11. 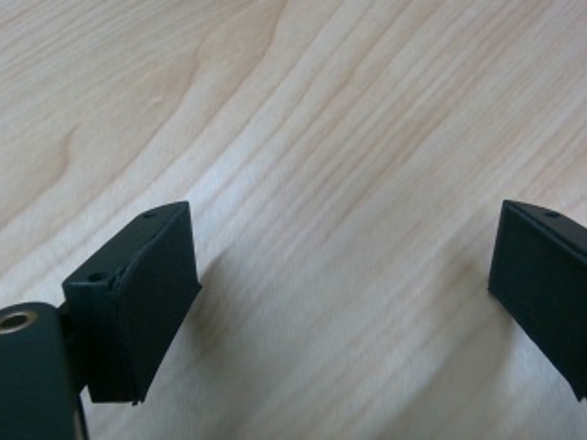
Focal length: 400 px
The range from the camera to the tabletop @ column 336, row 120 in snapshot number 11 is 0.13 m.
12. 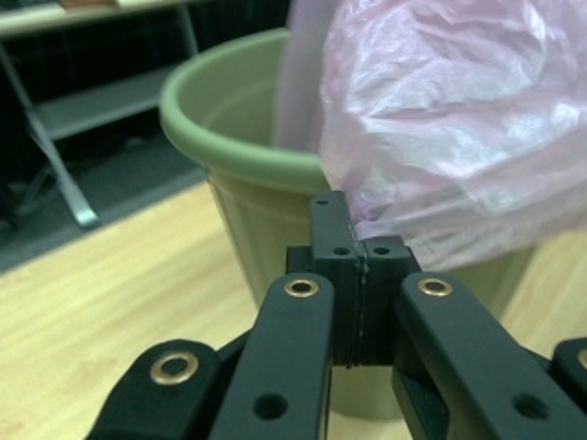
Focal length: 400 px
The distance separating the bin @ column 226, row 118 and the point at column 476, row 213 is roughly 0.19 m.
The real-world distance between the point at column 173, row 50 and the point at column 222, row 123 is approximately 1.93 m.
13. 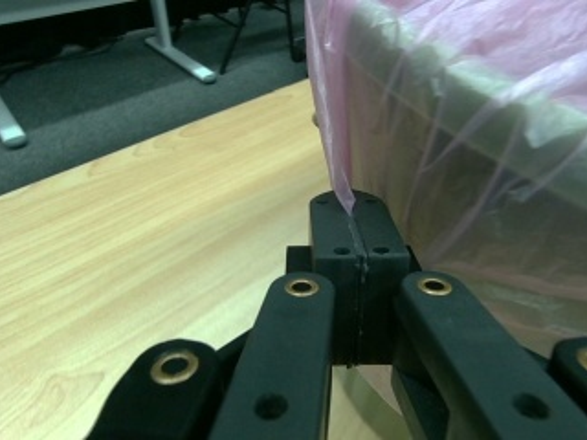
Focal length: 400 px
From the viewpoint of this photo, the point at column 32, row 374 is 0.22 m away.
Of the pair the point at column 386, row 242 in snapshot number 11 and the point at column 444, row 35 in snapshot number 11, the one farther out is the point at column 444, row 35 in snapshot number 11.
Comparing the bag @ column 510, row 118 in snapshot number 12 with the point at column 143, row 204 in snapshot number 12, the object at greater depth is the point at column 143, row 204 in snapshot number 12.
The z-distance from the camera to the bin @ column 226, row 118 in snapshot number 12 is 0.25 m.
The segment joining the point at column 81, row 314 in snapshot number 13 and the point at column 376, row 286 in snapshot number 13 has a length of 0.22 m.
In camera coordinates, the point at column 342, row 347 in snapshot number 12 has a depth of 0.09 m.
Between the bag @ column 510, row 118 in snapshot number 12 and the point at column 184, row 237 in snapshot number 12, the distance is 0.37 m.
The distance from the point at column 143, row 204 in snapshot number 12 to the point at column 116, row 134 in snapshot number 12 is 0.58 m.
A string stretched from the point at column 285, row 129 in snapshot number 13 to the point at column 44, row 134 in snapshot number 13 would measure 1.34 m.
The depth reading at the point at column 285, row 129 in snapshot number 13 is 0.40 m.
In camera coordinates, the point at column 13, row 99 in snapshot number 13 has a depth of 1.55 m.
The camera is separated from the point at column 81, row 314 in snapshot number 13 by 0.25 m.
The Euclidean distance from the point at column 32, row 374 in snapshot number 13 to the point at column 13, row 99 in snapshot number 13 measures 1.70 m.
